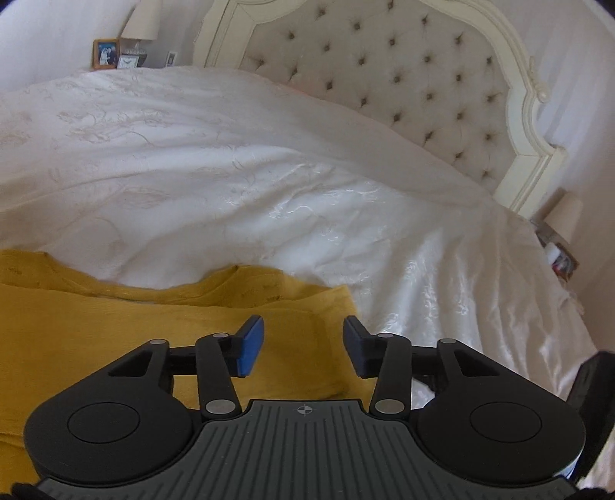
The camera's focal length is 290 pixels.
| range to the white bedspread at (268, 184) | 41 centimeters. |
| true distance the mustard-yellow garment at (115, 331) to the tufted headboard at (404, 88) | 122 centimeters. |
| the mustard-yellow garment at (115, 331) z-depth | 18 centimeters. |
| range the spot at (191, 54) to the spot at (347, 108) | 87 centimeters. |
| estimated depth of the tufted headboard at (404, 88) | 98 centimeters. |
